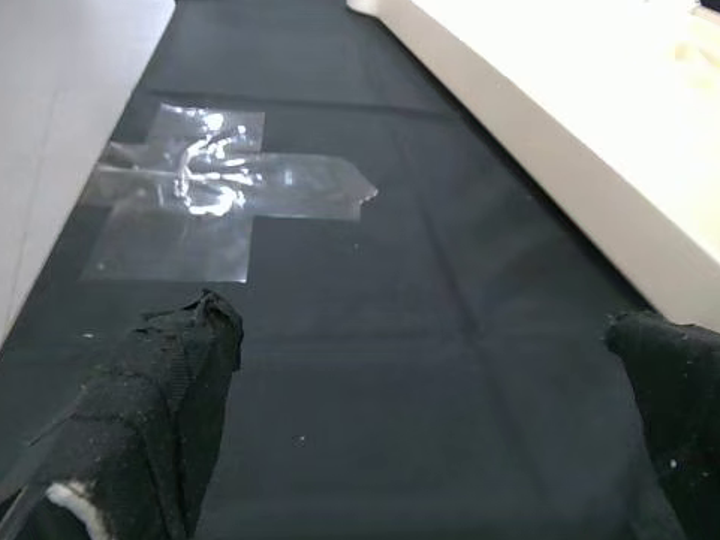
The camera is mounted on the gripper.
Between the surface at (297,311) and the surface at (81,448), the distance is 144 mm.
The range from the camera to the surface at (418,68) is 412 mm.
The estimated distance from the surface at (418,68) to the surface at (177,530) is 381 mm.
